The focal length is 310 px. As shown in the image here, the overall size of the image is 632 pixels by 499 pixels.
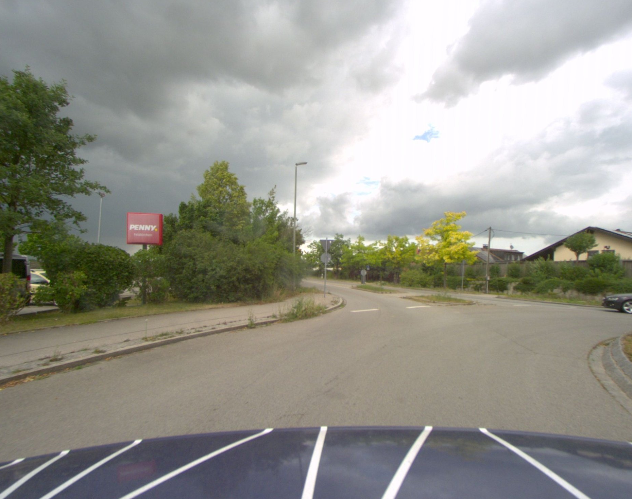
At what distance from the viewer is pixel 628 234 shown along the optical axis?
40.4 m

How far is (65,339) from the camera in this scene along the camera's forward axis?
669cm

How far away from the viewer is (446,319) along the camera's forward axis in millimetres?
11618

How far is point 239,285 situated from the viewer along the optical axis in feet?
41.7

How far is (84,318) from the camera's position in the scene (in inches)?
363

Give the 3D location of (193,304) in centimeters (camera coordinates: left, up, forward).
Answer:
(477, -218, 1215)

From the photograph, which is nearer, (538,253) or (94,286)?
(94,286)

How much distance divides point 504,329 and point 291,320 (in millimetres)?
6939

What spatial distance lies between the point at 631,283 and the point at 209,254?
1092 inches

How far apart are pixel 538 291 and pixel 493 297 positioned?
410 centimetres

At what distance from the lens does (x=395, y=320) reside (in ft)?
36.9

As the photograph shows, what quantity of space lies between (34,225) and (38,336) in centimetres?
364

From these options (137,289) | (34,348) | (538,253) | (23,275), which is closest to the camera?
(34,348)

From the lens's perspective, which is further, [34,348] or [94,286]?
[94,286]

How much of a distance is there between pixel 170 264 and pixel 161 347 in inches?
277

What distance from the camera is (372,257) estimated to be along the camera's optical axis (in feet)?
147

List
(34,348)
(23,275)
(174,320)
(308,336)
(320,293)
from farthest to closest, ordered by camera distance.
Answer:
1. (320,293)
2. (23,275)
3. (174,320)
4. (308,336)
5. (34,348)

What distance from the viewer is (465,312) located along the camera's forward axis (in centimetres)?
1415

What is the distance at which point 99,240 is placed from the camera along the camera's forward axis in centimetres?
1929

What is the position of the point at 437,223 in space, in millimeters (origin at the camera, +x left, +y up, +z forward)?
(-11496, 2434, 29030)

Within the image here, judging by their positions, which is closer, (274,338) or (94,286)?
(274,338)

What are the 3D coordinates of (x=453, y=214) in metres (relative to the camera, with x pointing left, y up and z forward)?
(-12.59, 3.20, 28.29)

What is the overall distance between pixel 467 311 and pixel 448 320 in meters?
3.90
